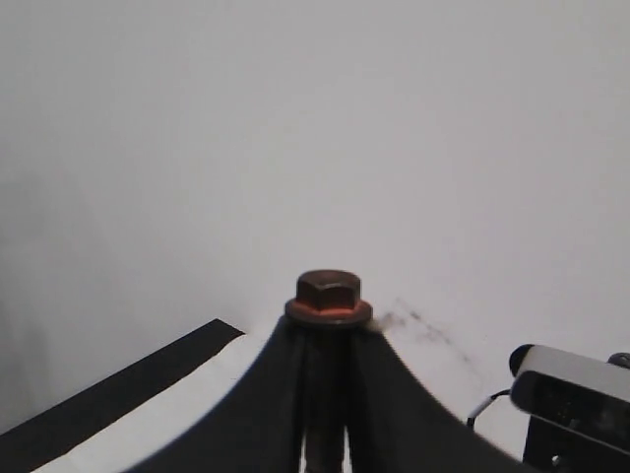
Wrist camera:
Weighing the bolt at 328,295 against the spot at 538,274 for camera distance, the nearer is the bolt at 328,295.
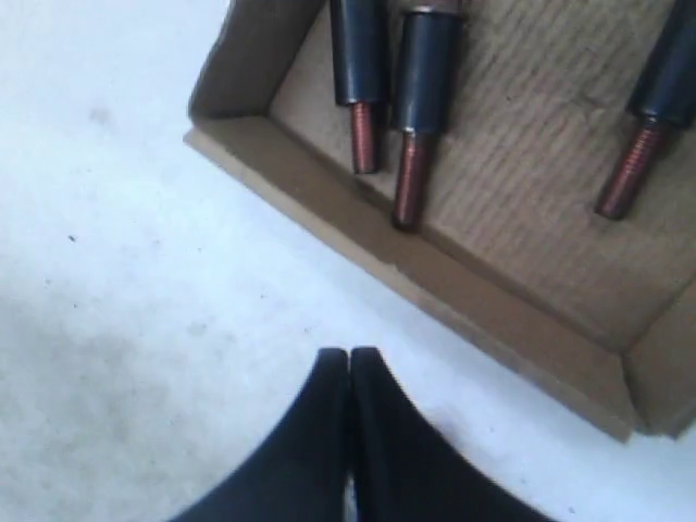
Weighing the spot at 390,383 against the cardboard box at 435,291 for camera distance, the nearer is the spot at 390,383.
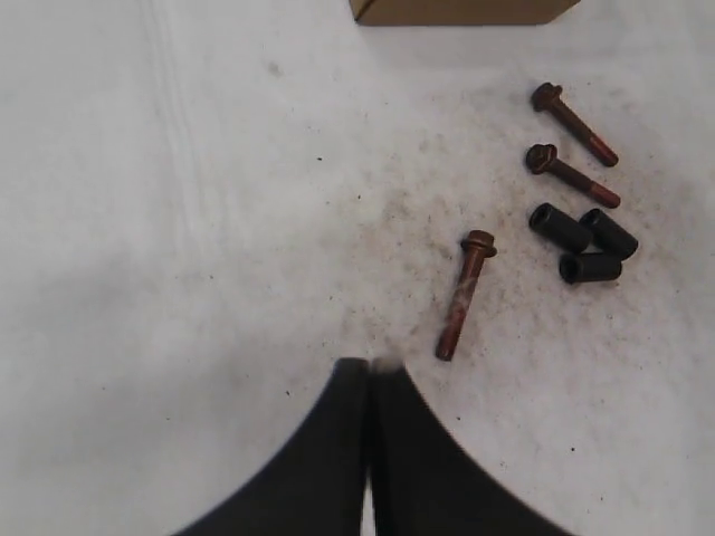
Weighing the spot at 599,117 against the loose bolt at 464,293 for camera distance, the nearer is the loose bolt at 464,293.
